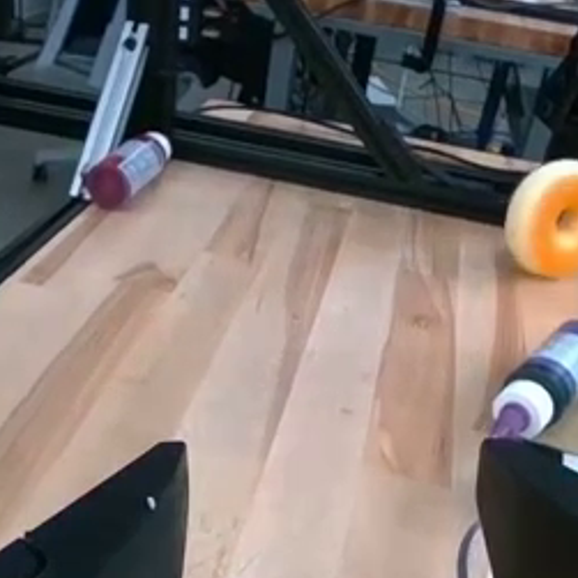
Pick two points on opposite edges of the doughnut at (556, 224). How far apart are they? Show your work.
Physical size ~ 8.3 cm
Edges: (544, 276), (573, 160)
Size in the image = sqrt((573 - 544)**2 + (276 - 160)**2) = 120 px
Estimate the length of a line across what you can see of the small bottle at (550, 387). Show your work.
Physical size ~ 3.1 cm
Edges: (525, 362), (569, 405)
Size in the image = sqrt((569 - 525)**2 + (405 - 362)**2) = 62 px
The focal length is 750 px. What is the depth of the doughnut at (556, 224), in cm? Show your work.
Depth = focal length * physical size / size in the image = 750 * 8.3 / 120 = 51.9 cm
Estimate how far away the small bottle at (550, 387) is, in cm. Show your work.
Depth = focal length * physical size / size in the image = 750 * 3.1 / 62 = 37.5 cm
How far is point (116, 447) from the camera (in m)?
0.350
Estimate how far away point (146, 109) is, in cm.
61.8
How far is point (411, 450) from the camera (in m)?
0.376
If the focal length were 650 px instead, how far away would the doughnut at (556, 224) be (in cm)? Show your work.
Depth = focal length * physical size / size in the image = 650 * 8.3 / 120 = 45.0 cm
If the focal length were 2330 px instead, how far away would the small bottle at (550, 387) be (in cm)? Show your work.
Depth = focal length * physical size / size in the image = 2330 * 3.1 / 62 = 116.5 cm
